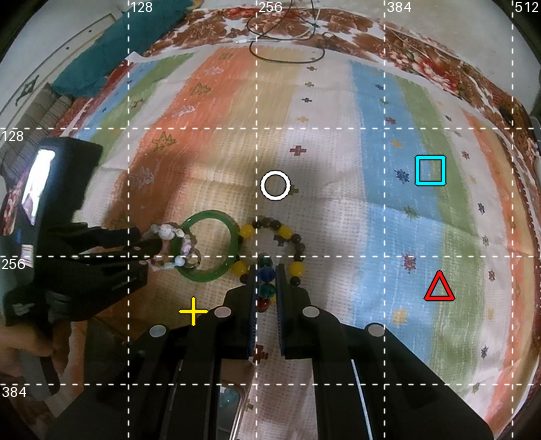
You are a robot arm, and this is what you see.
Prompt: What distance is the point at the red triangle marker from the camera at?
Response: 17.4 centimeters

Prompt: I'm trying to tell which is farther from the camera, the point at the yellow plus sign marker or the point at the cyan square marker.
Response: The point at the cyan square marker

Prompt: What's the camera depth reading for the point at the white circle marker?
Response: 22.5 centimeters

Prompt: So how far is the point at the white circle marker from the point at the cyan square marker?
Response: 22.9 centimeters

